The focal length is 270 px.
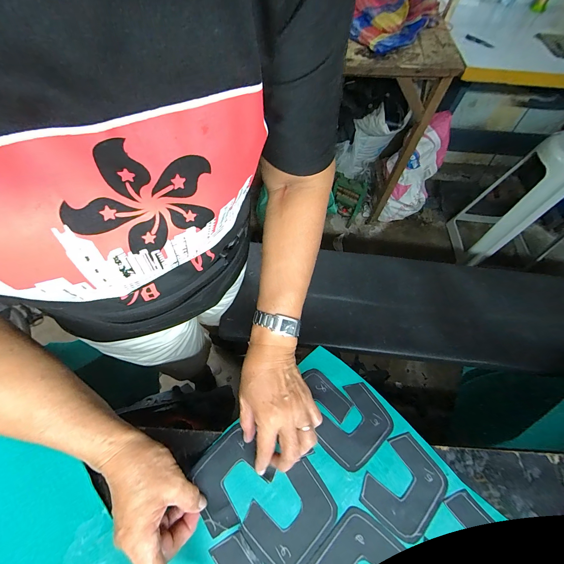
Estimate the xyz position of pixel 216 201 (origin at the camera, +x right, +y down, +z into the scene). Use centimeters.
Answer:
(-4.9, -6.0, 20.0)

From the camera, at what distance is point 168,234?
19.6 cm

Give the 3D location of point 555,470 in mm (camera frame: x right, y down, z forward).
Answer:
(334, 229, 331)

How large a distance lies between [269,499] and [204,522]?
0.072 m

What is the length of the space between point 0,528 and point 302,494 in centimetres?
33.0

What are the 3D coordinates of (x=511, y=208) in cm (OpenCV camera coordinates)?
(115.4, -36.7, 136.2)

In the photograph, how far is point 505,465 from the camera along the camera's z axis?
33.2 centimetres

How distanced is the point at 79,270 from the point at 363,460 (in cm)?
36.3

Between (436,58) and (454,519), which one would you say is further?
(436,58)

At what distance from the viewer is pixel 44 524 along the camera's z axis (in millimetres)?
294

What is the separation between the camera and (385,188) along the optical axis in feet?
4.542

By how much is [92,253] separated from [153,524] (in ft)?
0.808

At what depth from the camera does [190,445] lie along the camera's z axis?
1.114ft

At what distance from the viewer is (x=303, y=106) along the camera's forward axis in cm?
22.4

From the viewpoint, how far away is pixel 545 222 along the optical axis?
1502 millimetres

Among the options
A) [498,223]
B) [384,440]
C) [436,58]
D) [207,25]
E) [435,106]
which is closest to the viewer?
[207,25]

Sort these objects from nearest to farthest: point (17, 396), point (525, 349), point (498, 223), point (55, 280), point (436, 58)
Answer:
1. point (55, 280)
2. point (17, 396)
3. point (525, 349)
4. point (436, 58)
5. point (498, 223)

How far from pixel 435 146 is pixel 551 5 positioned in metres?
0.897

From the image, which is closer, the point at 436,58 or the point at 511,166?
the point at 436,58

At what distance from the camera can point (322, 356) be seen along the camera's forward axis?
40.4 centimetres

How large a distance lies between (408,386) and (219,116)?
1.122 metres

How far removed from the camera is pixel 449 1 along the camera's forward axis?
1.076 m

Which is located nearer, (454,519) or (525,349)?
(454,519)
